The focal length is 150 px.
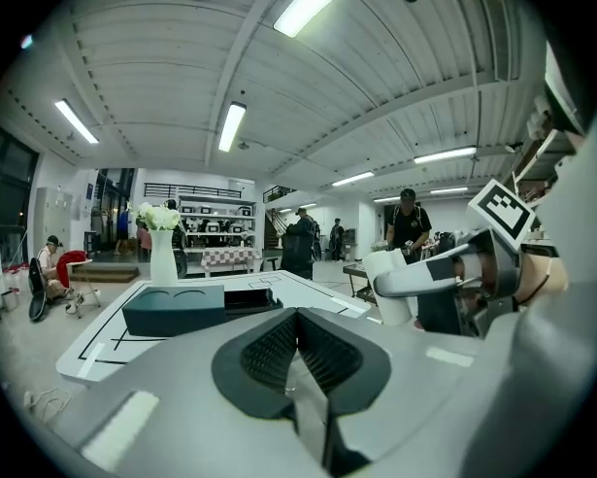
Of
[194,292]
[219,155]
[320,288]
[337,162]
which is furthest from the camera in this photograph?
[337,162]

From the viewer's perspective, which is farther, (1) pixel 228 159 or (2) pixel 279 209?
(2) pixel 279 209

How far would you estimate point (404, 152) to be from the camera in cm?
259.1

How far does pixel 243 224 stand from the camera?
364.1 centimetres

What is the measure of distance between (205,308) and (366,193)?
5.990 m

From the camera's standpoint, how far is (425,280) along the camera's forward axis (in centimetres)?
10.3

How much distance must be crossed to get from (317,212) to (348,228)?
1375mm

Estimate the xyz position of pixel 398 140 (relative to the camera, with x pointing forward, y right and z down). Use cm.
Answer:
(224.6, 198.4, -196.0)

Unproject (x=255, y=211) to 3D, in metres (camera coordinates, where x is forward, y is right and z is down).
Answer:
(3.952, -1.190, -0.773)

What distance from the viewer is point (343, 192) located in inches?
207.49

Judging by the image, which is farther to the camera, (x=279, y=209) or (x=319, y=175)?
(x=279, y=209)

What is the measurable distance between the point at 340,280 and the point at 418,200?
4809 mm

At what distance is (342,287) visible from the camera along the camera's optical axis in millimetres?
2798

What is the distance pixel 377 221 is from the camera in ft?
18.103

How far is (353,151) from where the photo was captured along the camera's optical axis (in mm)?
2882

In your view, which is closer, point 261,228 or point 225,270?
point 225,270

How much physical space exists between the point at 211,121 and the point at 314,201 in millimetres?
4453

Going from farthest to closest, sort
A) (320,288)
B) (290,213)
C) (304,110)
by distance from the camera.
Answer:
(290,213) > (304,110) > (320,288)

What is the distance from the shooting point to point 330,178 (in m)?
4.506

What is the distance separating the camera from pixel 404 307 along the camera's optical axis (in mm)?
127

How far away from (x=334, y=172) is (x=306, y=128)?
191.2 cm

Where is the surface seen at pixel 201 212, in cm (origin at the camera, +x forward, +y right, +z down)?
(294.2, -219.9, -60.6)

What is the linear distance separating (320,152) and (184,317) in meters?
3.352
